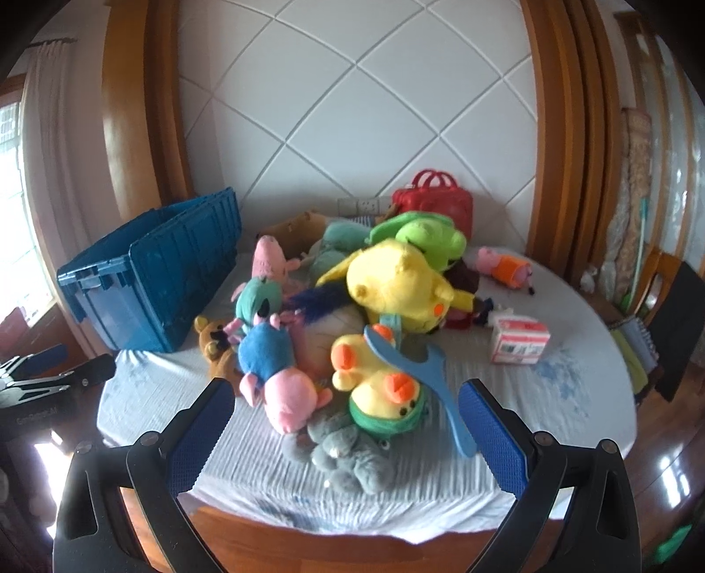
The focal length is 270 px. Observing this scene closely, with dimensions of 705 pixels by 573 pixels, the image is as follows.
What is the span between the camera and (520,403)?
16.24 inches

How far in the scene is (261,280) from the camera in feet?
1.637

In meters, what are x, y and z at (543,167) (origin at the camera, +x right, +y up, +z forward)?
(0.787, 0.535, 0.782)

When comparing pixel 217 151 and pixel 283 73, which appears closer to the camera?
pixel 283 73

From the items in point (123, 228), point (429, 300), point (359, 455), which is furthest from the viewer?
point (123, 228)

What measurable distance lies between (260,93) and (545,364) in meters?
1.272

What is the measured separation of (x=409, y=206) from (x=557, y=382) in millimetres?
668

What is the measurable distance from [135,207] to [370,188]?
3.457 feet

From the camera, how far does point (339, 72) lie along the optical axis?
753 millimetres

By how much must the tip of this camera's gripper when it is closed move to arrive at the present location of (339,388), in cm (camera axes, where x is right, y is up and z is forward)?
(-1.2, -9.2, 25.3)

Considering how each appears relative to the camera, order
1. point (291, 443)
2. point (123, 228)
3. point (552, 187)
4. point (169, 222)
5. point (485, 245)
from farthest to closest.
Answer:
point (485, 245) > point (552, 187) > point (123, 228) > point (169, 222) > point (291, 443)

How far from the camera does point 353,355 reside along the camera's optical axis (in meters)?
0.380

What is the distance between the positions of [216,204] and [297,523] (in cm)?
90.6

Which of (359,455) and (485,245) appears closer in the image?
(359,455)

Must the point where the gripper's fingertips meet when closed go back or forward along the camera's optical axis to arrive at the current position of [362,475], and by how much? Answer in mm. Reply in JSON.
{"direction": "forward", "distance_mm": 184}

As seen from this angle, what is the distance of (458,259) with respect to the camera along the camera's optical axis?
51.8 centimetres

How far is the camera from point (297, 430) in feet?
1.314

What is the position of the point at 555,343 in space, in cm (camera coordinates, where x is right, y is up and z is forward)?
(51.0, -10.4, 51.8)

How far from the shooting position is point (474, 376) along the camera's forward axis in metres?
0.486

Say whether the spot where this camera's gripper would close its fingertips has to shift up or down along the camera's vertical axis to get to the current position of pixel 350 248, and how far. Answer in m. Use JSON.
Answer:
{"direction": "up", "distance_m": 0.165}

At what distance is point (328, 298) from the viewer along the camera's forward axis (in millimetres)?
479

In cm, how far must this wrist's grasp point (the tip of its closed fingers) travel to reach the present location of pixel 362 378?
27.2

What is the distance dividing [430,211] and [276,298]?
2.010 feet

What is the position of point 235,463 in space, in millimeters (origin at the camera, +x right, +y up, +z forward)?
(-187, -274, 369)

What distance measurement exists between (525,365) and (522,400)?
0.099 m

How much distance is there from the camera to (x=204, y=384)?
52.0cm

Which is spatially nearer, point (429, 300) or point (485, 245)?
point (429, 300)
